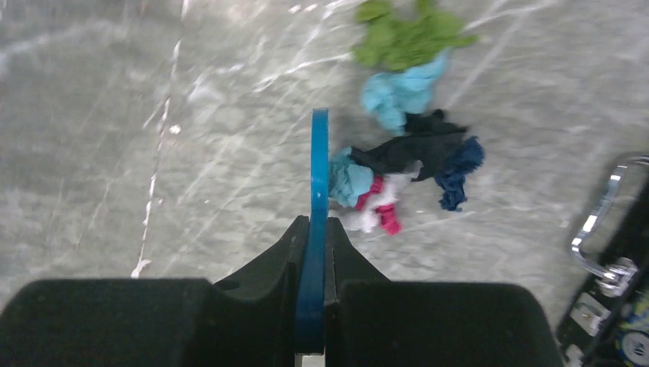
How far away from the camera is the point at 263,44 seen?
22.7 cm

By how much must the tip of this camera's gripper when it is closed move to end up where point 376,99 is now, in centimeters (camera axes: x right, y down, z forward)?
(3.7, -7.6, 7.9)

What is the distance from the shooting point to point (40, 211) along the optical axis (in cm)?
26.4

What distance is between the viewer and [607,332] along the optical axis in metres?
0.278

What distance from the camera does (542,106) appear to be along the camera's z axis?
24.9cm

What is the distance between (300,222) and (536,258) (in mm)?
263

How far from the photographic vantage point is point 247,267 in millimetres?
90

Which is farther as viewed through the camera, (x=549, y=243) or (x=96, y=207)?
(x=549, y=243)

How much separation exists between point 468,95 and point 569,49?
76 millimetres

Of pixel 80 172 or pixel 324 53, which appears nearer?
pixel 324 53

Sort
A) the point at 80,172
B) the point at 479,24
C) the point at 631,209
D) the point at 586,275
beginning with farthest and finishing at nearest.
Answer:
the point at 586,275 → the point at 631,209 → the point at 80,172 → the point at 479,24

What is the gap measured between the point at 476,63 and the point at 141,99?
24.1 cm

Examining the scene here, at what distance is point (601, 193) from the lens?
27.6 centimetres

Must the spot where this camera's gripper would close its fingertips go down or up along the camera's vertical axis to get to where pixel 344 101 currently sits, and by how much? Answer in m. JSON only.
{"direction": "up", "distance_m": 0.077}

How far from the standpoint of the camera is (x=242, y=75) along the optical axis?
0.233m

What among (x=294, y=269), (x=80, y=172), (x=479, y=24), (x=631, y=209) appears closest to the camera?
(x=294, y=269)

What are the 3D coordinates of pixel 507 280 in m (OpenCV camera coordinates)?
(0.163, 0.092, 0.305)

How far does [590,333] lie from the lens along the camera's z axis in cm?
28.4

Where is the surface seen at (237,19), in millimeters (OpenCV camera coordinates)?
(-62, -108, 220)

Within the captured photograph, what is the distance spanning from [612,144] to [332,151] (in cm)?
22.3

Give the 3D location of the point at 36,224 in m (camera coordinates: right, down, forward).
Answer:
(-0.240, 0.035, 0.268)

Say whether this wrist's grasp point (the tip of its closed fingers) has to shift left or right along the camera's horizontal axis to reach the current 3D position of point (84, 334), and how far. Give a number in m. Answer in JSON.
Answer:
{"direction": "left", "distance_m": 0.017}

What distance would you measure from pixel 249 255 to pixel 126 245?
103mm

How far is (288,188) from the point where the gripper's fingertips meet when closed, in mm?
119

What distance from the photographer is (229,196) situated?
0.870 ft

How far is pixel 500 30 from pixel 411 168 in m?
0.114

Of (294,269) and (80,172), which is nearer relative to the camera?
(294,269)
